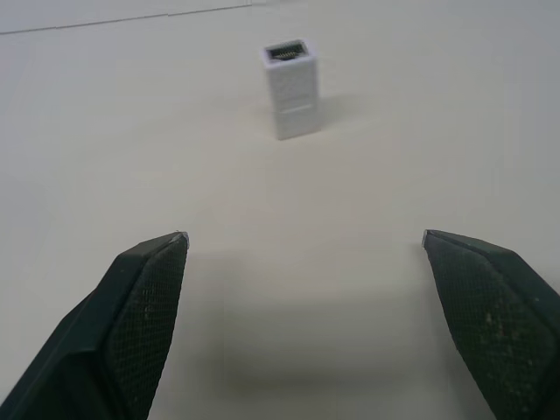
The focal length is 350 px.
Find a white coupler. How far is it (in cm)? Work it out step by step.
Pixel: (290, 78)
Endpoints: (287, 42), (303, 134)
Apparent span = sqrt((303 - 287)**2 + (134 - 42)**2) = 93 px
True span ~ 3.5 cm
Distance = focal length * true span / apparent span = 350 * 3.5 / 93 = 13.2 cm
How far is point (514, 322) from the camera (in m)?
0.062
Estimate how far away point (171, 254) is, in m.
0.086
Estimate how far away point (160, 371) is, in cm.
7.6
